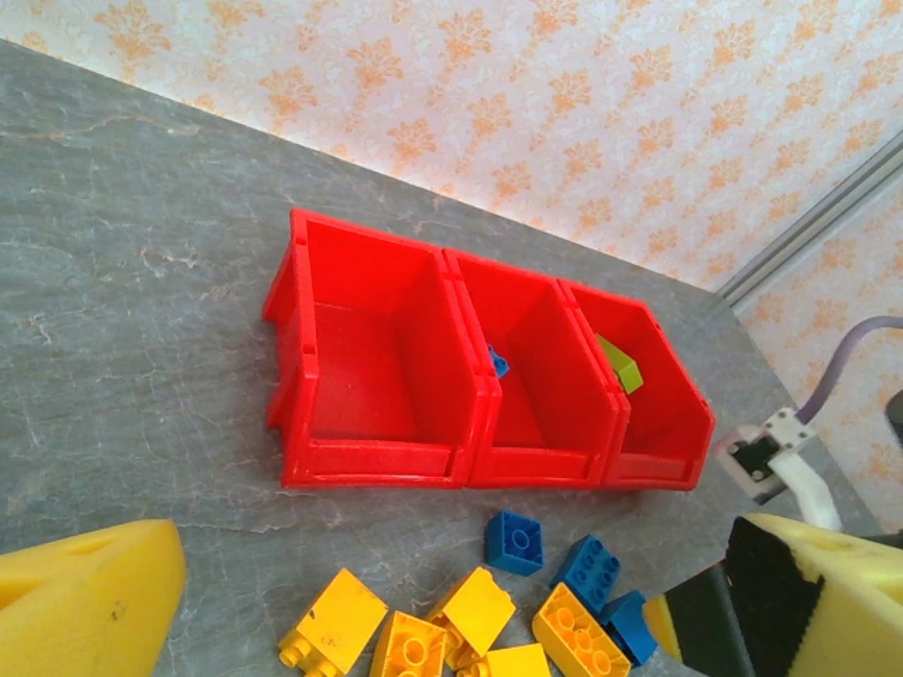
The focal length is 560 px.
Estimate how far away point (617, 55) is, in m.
0.610
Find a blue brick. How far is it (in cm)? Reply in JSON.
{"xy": [622, 619], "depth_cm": 35.3}
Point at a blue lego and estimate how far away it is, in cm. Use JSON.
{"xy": [512, 535], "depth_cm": 36.5}
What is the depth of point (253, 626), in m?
0.276
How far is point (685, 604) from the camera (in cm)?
29.1
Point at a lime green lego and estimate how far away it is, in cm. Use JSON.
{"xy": [635, 381], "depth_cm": 52.6}
